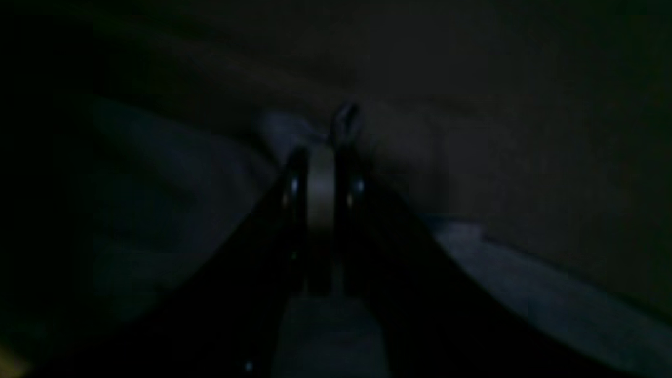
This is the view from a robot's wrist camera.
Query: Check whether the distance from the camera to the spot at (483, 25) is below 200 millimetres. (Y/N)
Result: Y
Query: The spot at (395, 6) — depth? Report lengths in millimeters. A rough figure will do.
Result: It's roughly 146 millimetres from the lens.
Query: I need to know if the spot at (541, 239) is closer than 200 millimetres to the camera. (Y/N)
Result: Y
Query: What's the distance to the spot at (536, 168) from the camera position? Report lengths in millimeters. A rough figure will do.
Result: Close to 146 millimetres.
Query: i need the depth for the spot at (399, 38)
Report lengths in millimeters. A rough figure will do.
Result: Approximately 148 millimetres.
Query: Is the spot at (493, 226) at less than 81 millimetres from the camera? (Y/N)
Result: N
